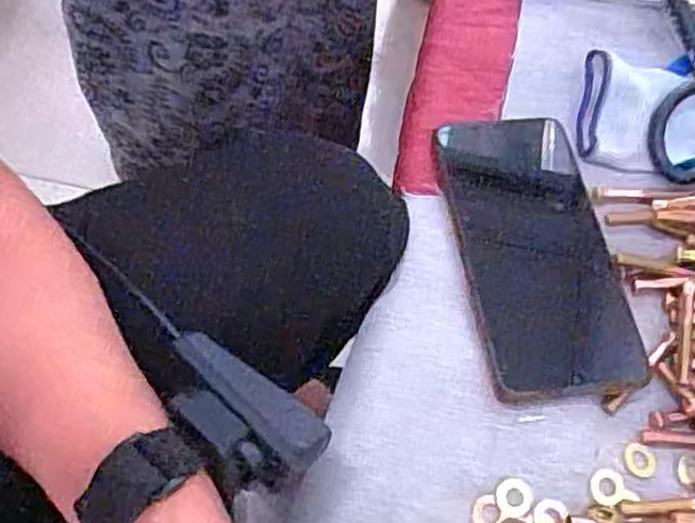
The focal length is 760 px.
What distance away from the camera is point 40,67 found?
115.3 cm

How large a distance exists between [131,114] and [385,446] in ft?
1.186

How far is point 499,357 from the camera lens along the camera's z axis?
1.212 feet

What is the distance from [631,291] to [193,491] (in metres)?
0.247

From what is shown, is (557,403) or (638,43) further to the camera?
(638,43)

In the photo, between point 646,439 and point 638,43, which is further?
point 638,43

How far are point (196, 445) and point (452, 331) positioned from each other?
146 mm

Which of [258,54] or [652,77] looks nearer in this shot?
[652,77]

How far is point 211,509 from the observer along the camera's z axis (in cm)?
27.6

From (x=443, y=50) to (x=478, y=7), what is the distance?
44mm

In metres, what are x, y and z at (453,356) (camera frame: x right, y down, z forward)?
(0.052, 0.046, 0.370)

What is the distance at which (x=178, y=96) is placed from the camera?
0.574 m

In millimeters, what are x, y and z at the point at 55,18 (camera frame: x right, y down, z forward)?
(-418, -348, 1100)

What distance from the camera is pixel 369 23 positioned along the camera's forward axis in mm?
599

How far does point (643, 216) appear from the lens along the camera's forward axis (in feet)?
1.356

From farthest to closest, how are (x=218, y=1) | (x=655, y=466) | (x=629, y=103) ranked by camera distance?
(x=218, y=1)
(x=629, y=103)
(x=655, y=466)

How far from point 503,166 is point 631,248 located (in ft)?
0.269

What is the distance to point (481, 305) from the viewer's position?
0.381 m

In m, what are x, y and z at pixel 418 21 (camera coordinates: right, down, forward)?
(0.096, -0.322, 1.019)

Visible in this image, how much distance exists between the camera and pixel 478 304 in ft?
1.251

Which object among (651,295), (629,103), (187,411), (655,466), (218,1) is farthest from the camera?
(218,1)

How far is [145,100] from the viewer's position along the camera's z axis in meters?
0.572

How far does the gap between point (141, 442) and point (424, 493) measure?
0.448ft
